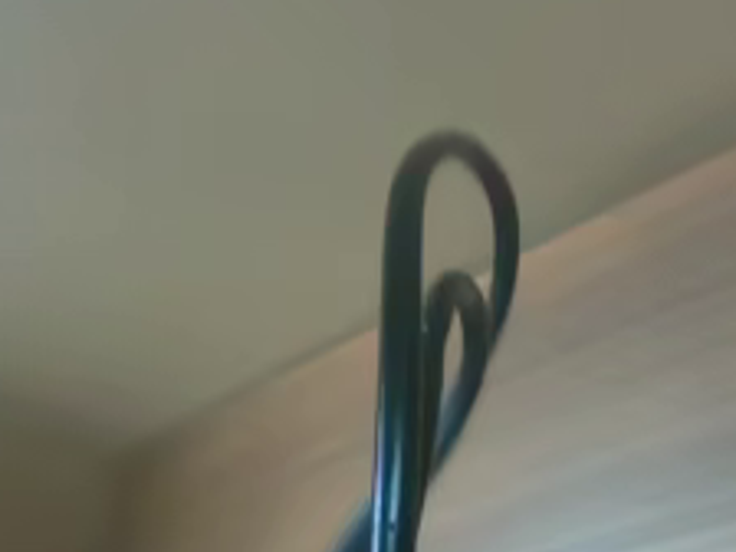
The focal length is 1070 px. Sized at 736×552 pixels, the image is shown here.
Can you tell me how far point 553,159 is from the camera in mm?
686

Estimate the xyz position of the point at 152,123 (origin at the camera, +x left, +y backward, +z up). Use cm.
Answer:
(13.8, -68.3, 9.9)

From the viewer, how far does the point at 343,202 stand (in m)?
0.740

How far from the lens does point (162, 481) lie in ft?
3.470

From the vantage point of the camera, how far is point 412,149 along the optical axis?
0.687 m

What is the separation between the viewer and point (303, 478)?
2.814 ft

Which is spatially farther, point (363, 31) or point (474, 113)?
point (474, 113)

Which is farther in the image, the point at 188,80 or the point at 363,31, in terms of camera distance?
the point at 188,80

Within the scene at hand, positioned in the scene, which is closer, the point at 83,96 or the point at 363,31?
the point at 363,31

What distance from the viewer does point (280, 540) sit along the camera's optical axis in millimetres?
844

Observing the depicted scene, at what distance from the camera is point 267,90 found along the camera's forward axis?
65.2cm

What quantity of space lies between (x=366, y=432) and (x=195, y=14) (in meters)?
0.356

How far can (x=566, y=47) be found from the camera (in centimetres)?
60.5

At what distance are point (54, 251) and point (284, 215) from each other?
0.625 feet

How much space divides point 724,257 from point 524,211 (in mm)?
162

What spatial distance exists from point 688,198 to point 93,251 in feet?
1.435

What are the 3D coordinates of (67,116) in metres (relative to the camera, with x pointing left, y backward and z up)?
(0.194, -0.686, 0.103)

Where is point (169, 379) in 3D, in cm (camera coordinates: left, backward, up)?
(18.2, -98.4, -9.4)

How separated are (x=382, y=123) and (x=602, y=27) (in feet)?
0.497

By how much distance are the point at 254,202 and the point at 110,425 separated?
1.383 ft

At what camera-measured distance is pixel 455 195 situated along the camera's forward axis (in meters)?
0.721
